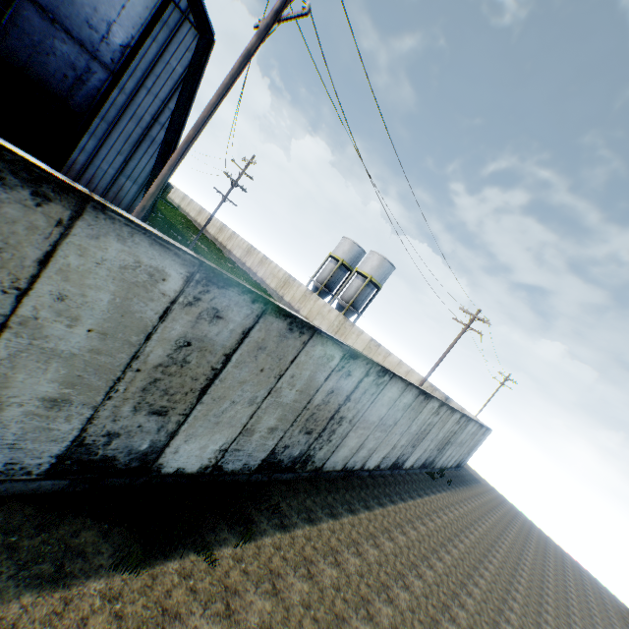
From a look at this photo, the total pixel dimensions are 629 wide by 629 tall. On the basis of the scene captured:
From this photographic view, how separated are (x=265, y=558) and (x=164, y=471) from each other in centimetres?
241

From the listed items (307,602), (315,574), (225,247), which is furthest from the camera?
(225,247)

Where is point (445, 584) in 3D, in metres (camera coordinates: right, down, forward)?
(3.59, 7.39, 8.61)

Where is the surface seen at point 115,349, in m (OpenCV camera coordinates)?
(-2.31, 0.41, 3.66)

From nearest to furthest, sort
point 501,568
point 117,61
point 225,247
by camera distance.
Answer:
point 501,568 → point 117,61 → point 225,247

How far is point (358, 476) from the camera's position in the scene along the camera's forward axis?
35.9ft

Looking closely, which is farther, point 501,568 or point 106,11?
point 106,11

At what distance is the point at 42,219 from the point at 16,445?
104 inches

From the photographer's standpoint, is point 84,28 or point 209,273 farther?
point 84,28

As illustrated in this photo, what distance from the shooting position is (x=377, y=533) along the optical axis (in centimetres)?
862

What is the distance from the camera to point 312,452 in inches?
307

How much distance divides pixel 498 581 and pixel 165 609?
1220cm

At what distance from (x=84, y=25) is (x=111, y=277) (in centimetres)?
1822

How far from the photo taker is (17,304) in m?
2.91

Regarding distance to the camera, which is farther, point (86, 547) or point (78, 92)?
point (78, 92)

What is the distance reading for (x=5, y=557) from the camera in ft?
11.2

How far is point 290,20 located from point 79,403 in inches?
314

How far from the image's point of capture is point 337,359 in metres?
6.42

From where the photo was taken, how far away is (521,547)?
16.2 meters

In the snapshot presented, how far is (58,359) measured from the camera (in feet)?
11.0

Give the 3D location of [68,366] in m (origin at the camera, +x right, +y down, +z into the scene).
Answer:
(-2.70, 0.56, 3.44)

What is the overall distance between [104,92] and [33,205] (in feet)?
58.1

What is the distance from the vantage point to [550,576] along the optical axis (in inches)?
599
